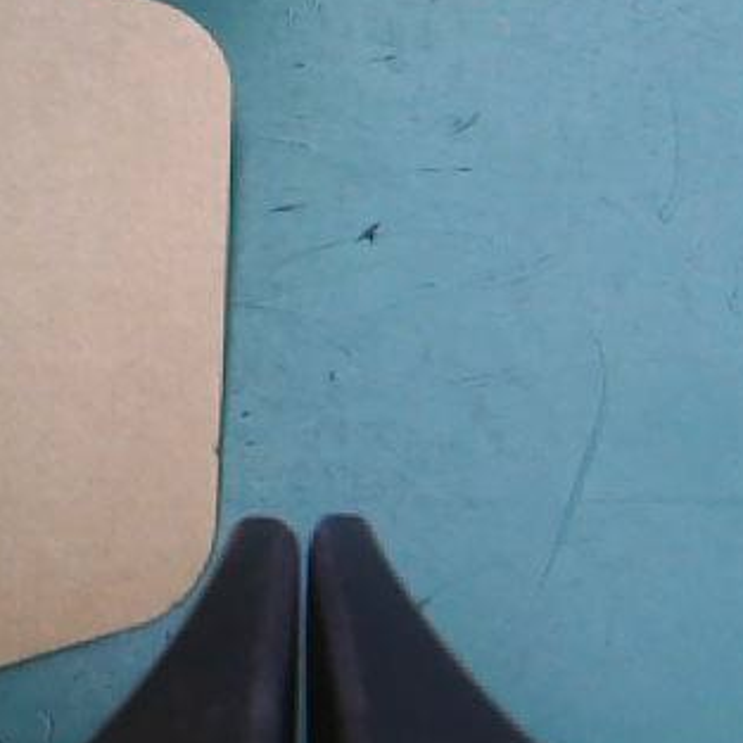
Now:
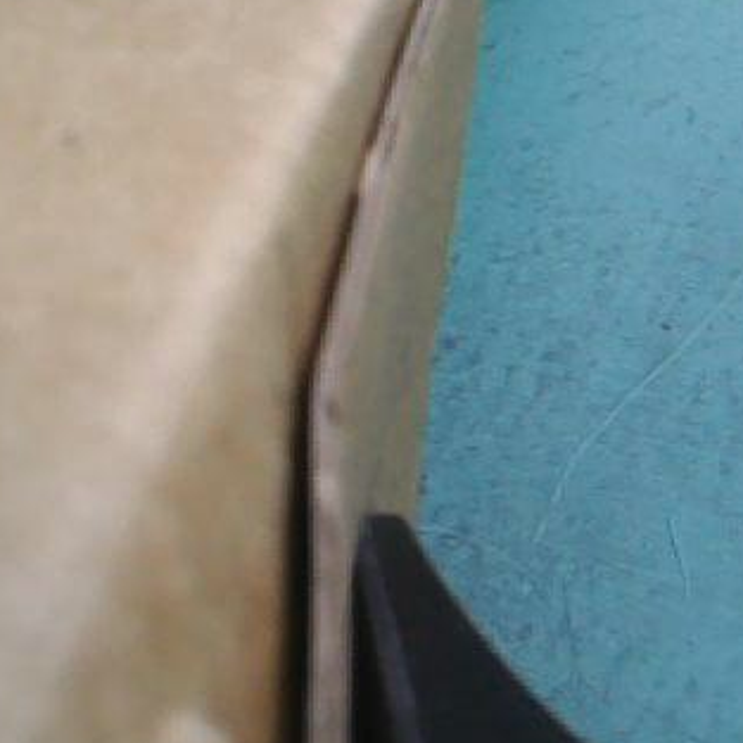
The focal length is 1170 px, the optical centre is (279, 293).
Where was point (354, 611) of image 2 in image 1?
on the gripper
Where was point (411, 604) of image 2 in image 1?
on the gripper
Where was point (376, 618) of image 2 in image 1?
on the gripper
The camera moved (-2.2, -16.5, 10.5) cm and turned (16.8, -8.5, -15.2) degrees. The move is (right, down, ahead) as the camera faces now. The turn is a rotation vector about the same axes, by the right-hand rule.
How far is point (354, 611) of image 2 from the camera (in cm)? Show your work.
Same point in image 1: it moves with the camera, so can't triangulate
Estimated depth ~ 9.9 cm
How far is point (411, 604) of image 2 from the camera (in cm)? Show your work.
Same point in image 1: it moves with the camera, so can't triangulate
Estimated depth ~ 9.8 cm
